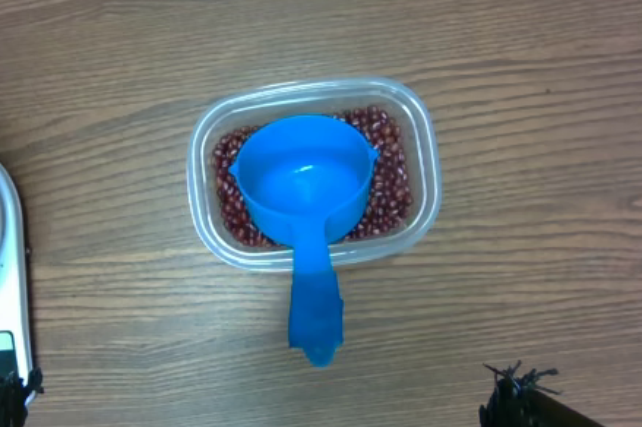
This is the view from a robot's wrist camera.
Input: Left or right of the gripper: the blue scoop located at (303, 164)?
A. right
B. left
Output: A
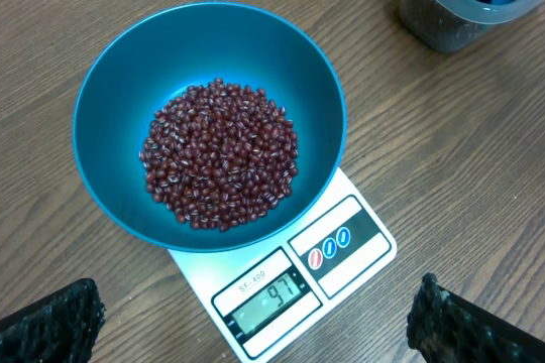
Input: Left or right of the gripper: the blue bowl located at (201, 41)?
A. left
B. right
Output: A
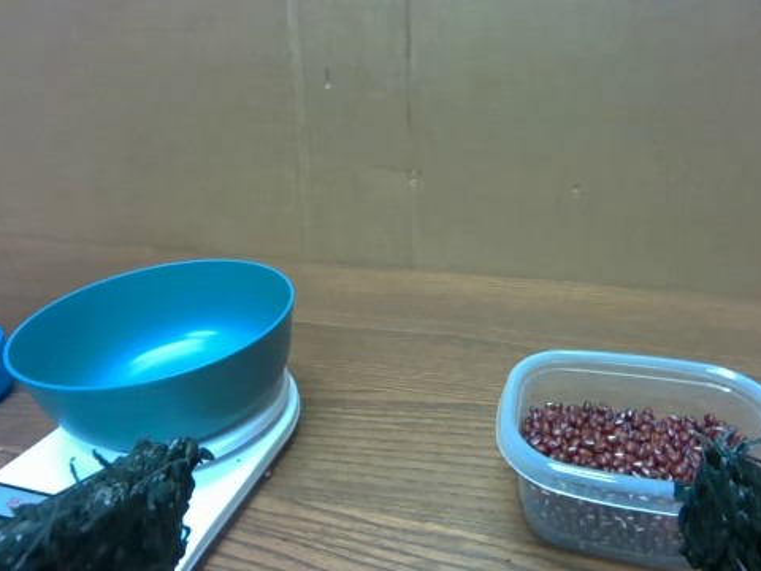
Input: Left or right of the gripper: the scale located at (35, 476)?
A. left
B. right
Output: A
